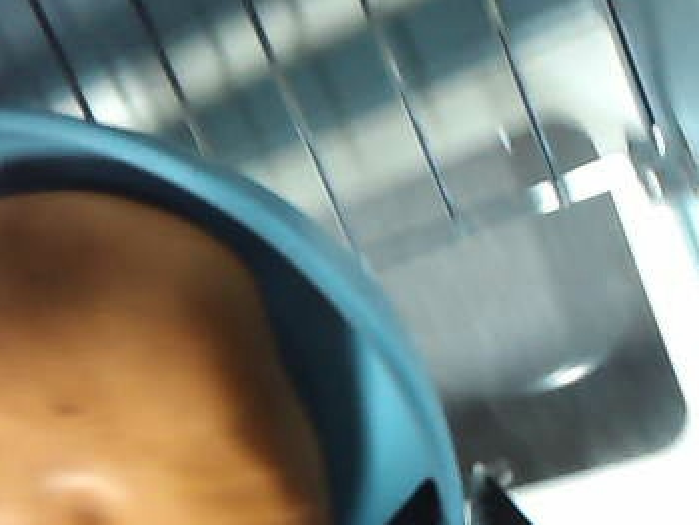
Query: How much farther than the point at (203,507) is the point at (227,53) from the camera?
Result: ~4.9 inches
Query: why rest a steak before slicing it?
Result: Resting lets the juices settle back into the meat, so less runs out when you cut it.
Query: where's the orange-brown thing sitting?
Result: It's inside the round blue container at the lower left.
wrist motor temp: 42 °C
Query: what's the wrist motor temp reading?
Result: The wrist motor temperature is 42 °C.
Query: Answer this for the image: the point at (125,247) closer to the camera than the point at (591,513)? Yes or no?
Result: Yes
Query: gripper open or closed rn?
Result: It looks closed or nearly so, since the two dark tips at the bottom edge are close together, though most of the gripper is out of view.
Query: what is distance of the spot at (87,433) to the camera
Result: ~4.6 inches
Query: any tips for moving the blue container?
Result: Grip it securely by the rim and keep it level so what's inside doesn't tip out.
